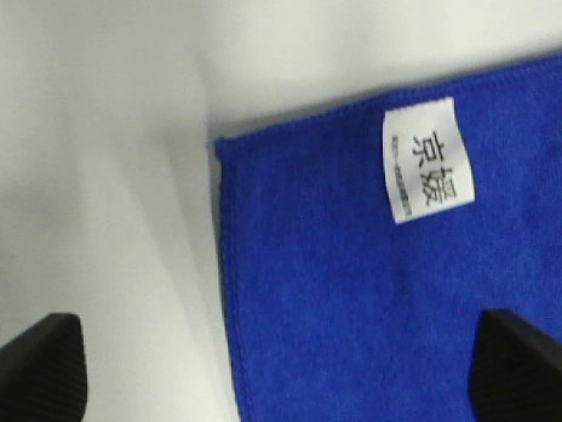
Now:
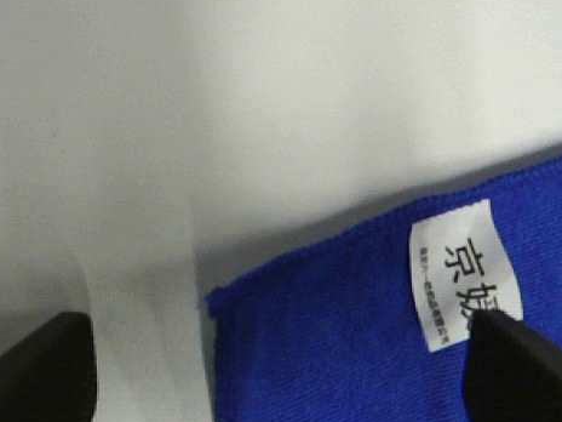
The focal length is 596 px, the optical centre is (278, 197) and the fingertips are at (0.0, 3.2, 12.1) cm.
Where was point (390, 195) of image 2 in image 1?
[367, 86]
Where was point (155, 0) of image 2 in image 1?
out of view
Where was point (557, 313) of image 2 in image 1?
[510, 206]
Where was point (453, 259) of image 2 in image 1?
[420, 148]
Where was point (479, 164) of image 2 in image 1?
[446, 67]
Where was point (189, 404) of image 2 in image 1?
[197, 241]
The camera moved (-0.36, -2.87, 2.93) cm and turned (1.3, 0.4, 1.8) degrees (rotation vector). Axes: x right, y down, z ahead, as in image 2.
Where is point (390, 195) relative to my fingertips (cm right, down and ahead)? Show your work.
Same point in image 1: (367, 86)
Lens distortion: small
Corrected for the turn = (367, 86) rotated by (-1.3, -0.4, -1.8) degrees = (359, 97)
Parallax in y = 97 - 195 = -98 px
Pixels from centre = 97 - 197 = -100 px
Depth = (focal length * move down - pixels from centre * move ahead) / parallax = (596 * (-2.87) - (-100) * 2.93) / (-98) = (-1710.52 - (-293)) / (-98) = -1417.52 / (-98) = 14.5 cm
Right of the camera = (x - centre x) * depth / focal length = (390 - 278) * 14.5 / 596 = 2.7 cm
Down from the camera = (y - centre y) * depth / focal length = (195 - 197) * 14.5 / 596 = 0.0 cm
From the fingertips = (right, down, depth) - fingertips = (2.7, 0.0, 14.5) - (0.0, 3.2, 12.1) = (2.7, -3.2, 2.4) cm
Between the fingers? no
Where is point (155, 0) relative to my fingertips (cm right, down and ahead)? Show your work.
Same point in image 1: out of view, so can't triangulate
Depth by eye ~ 12.6 cm
Right of the camera = (x - centre x) * depth / focal length = (155 - 278) * 12.6 / 596 = -2.6 cm
Down from the camera = (y - centre y) * depth / focal length = (0 - 197) * 12.6 / 596 = -4.2 cm
From the fingertips = (right, down, depth) - fingertips = (-2.6, -4.2, 12.6) - (0.0, 3.2, 12.1) = (-2.6, -7.4, 0.5) cm
Between the fingers? no
